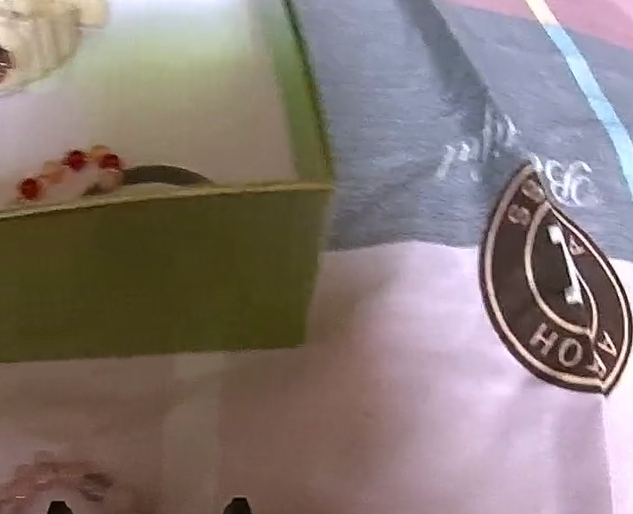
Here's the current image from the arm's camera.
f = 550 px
Please report how much more distance separates the camera from the spot at pixel (x=409, y=249) than from the spot at pixel (x=182, y=368). (Unit: cm) Answer in JSON. -> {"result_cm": 3.0}
depth from camera for the white watch seen at (x=11, y=33)
(Unit: cm) Answer in JSON. -> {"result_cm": 18.2}
Tell me whether the spot at pixel (x=537, y=3) is closer to the camera than the spot at pixel (x=46, y=344). Answer in JSON. -> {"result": false}
Quick one: the spot at pixel (x=538, y=332) or the spot at pixel (x=203, y=101), which is farther out from the camera? Answer in JSON. -> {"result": "spot at pixel (x=203, y=101)"}
Checking: how far is the spot at pixel (x=322, y=188) from my camera right now in cm? Answer in JSON. -> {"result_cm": 9.9}
The spot at pixel (x=46, y=344) to the white watch seen at (x=11, y=33), how far in cm? Answer in JSON. -> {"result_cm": 13.2}
Estimate, in the real 3D scene, the distance from the spot at pixel (x=322, y=188) to the spot at pixel (x=537, y=3). (Unit: cm) Answer in JSON. -> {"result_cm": 28.3}
